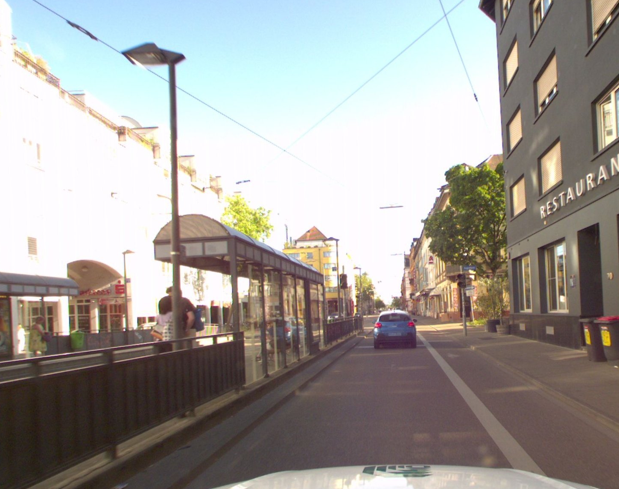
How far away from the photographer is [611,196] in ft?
28.8

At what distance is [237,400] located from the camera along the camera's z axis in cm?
611

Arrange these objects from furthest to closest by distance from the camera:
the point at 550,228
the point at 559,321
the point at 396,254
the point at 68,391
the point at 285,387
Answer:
the point at 396,254 → the point at 550,228 → the point at 559,321 → the point at 285,387 → the point at 68,391

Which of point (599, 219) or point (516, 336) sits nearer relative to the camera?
point (599, 219)

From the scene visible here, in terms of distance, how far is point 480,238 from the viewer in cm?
3080

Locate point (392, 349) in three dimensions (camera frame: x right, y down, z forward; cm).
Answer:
(311, 383, 1480)

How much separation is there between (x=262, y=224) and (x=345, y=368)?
36117mm

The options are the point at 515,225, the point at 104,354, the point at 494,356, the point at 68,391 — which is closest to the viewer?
the point at 68,391

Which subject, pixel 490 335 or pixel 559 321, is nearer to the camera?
pixel 559 321

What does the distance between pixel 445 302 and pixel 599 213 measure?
32.2 m

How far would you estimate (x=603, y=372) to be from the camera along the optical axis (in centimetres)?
690

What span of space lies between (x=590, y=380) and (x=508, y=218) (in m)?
12.3

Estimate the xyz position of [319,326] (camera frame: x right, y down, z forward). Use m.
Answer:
(0.39, 2.59, 13.25)

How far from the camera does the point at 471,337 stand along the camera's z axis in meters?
16.9

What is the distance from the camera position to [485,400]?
6.07m

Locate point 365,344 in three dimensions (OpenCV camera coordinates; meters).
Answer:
(2.47, 4.26, 17.50)

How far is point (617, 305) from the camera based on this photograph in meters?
8.39

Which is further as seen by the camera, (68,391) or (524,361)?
(524,361)

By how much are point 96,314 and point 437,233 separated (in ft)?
87.8

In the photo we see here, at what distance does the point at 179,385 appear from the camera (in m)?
5.04

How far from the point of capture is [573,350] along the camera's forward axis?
1010 centimetres

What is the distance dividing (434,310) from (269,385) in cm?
5107

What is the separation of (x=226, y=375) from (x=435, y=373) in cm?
501
